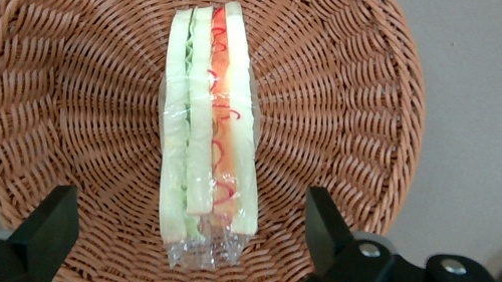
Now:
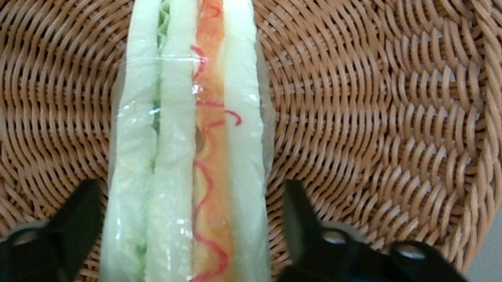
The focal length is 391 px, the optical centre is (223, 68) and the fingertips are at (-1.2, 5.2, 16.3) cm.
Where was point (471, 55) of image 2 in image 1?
[392, 77]
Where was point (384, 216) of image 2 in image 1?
[340, 191]
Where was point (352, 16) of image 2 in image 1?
[317, 48]
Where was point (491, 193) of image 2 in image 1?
[407, 169]
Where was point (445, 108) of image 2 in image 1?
[379, 113]
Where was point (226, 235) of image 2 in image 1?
[232, 180]
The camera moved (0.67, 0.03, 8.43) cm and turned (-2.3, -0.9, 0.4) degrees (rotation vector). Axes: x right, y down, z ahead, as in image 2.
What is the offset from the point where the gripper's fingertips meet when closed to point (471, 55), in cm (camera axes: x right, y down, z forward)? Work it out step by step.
Match in image 1: (392, 77)
Lens distortion: small
Without the rotation = (392, 77) rotated by (2.3, 0.9, -0.4) degrees = (399, 60)
Disparity in x = 399 - 471 = -72 px
Pixels from centre = 399 - 223 = 176 px
Depth = (focal length * move right - pixels from centre * move ahead) / disparity = (391 * 0.67 - 176 * 8.43) / (-72) = (261.97 - 1483.68) / (-72) = -1221.71 / (-72) = 17.0 cm
Right of the camera = (x - centre x) * depth / focal length = (471 - 223) * 17.0 / 391 = 10.8 cm
Down from the camera = (y - centre y) * depth / focal length = (55 - 68) * 17.0 / 391 = -0.6 cm
From the fingertips = (right, down, depth) - fingertips = (10.8, -0.6, 17.0) - (-1.2, 5.2, 16.3) = (12.0, -5.8, 0.7) cm
If I closed now, would that point be between the fingertips? no
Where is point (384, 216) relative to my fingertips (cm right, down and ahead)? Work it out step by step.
Match in image 1: (340, 191)
Lens distortion: small
Without the rotation = (340, 191) rotated by (2.3, 0.9, -0.4) degrees = (346, 174)
Disparity in y = 174 - 216 = -42 px
Pixels from centre = 174 - 68 = 106 px
Depth = (focal length * move down - pixels from centre * move ahead) / disparity = (391 * 0.03 - 106 * 8.43) / (-42) = (11.73 - 893.58) / (-42) = -881.85 / (-42) = 21.0 cm
Right of the camera = (x - centre x) * depth / focal length = (384 - 223) * 21.0 / 391 = 8.6 cm
Down from the camera = (y - centre y) * depth / focal length = (216 - 68) * 21.0 / 391 = 7.9 cm
From the fingertips = (right, down, depth) - fingertips = (8.6, 7.9, 21.0) - (-1.2, 5.2, 16.3) = (9.8, 2.7, 4.7) cm
If I closed now, would that point be between the fingertips? no
